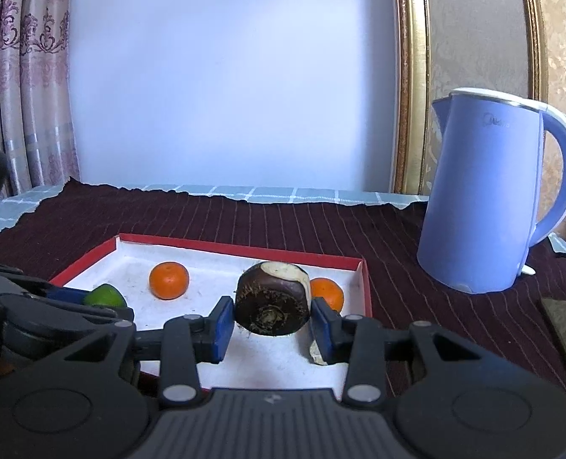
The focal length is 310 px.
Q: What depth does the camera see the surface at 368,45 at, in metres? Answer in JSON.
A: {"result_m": 0.713}
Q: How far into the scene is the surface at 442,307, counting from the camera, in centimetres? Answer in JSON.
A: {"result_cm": 29.4}
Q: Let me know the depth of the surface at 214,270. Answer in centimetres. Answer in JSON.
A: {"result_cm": 36.4}
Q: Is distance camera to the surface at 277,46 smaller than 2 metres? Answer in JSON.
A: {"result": true}
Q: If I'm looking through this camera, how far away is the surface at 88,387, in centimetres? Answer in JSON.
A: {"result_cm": 5.1}
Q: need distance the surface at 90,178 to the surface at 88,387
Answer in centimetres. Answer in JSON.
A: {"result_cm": 133.0}
